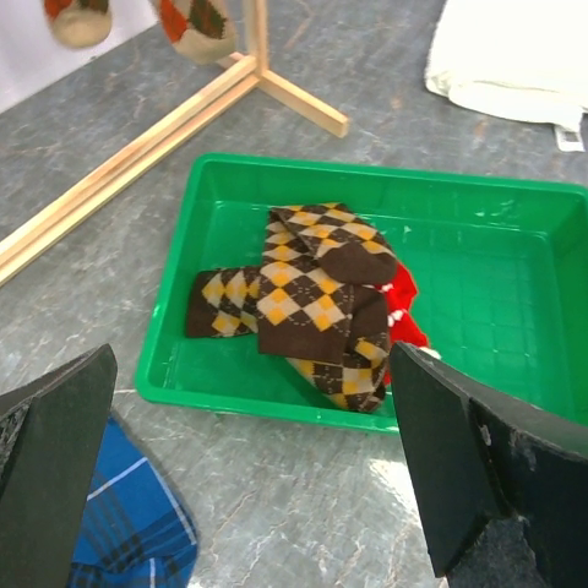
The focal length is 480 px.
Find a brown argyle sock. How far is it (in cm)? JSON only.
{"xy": [80, 23], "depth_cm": 46.1}
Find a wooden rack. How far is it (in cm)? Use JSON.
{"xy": [248, 72], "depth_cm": 56.4}
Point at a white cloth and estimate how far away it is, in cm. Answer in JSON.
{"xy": [517, 60], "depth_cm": 54.0}
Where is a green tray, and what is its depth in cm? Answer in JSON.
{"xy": [515, 305], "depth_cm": 44.5}
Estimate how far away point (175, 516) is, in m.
0.368
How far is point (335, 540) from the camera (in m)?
0.368
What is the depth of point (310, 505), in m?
0.380
